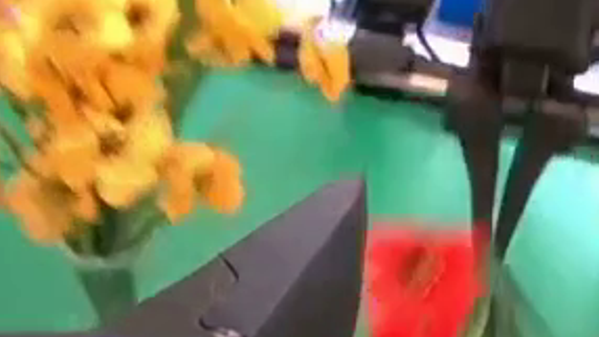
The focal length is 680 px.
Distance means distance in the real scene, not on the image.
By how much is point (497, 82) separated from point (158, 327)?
0.293 meters

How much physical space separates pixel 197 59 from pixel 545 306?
410 millimetres

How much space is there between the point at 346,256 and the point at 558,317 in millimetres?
505

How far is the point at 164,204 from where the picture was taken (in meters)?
0.268

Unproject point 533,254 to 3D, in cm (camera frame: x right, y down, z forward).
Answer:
(21.1, 7.9, 59.9)

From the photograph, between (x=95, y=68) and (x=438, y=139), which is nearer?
(x=95, y=68)

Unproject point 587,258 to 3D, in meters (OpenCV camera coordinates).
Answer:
(0.263, 0.085, 0.598)

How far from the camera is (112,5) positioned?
233 mm

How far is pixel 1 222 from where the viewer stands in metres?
0.576

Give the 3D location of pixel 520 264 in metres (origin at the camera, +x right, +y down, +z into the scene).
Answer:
(0.195, 0.086, 0.586)

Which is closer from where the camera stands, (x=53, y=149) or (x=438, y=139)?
(x=53, y=149)

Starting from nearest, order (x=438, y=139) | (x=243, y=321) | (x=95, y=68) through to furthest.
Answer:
(x=243, y=321) → (x=95, y=68) → (x=438, y=139)

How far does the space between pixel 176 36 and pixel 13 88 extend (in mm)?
54

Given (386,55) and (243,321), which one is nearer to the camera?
(243,321)

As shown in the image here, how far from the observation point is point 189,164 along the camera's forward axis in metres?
0.265

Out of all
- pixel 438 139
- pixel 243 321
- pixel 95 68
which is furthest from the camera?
pixel 438 139

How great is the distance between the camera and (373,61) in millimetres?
751

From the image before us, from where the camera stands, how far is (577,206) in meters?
0.655

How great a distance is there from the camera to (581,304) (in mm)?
555

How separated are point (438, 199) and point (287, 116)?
7.34 inches

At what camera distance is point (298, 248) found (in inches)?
3.31

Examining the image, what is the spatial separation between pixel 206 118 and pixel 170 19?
468 mm

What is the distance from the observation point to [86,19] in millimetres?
229
